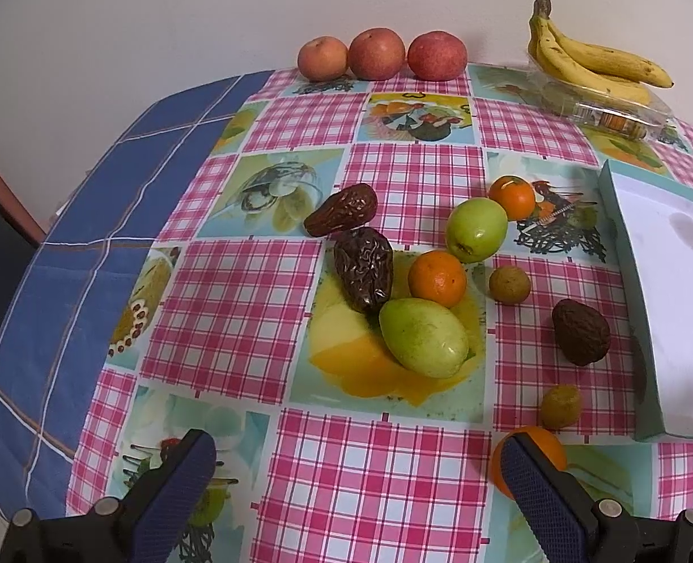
<question>Determine whether the dark avocado at (581,332) is positioned farther from the camera than the surface at (140,224). Answer in JSON.</question>
<answer>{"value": false}</answer>
<question>Determine whether the surface at (613,257) is positioned farther from the camera than the surface at (602,437). Answer in JSON.</question>
<answer>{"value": true}</answer>
<question>Determine whether the surface at (164,141) is positioned farther from the camera than the surface at (331,315). Answer in JSON.</question>
<answer>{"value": true}</answer>
